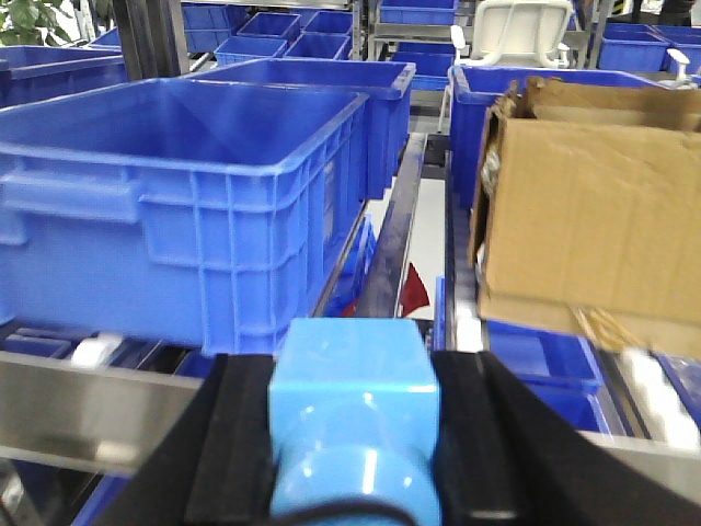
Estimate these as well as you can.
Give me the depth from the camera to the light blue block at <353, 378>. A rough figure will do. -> Around 10 cm
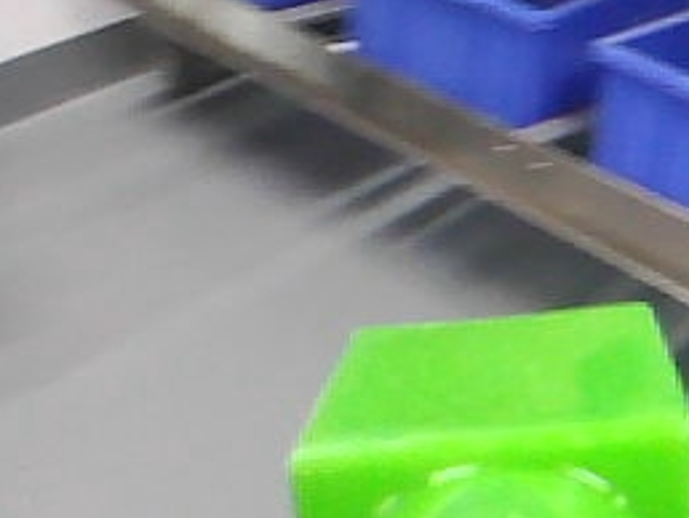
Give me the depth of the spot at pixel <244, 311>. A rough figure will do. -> Around 196 cm
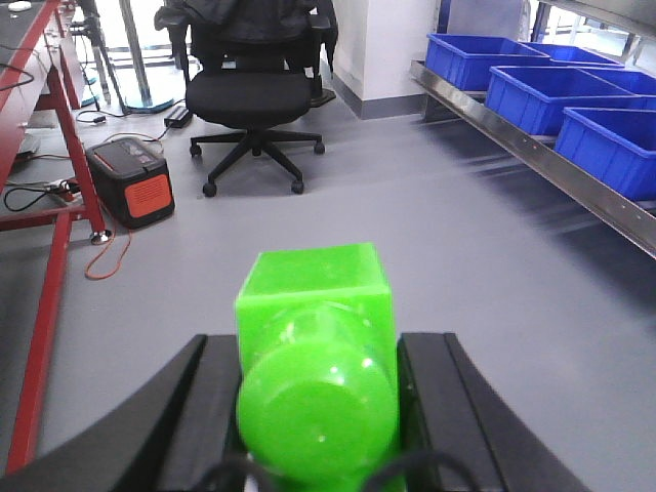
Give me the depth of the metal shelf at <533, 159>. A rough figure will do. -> Around 183 cm
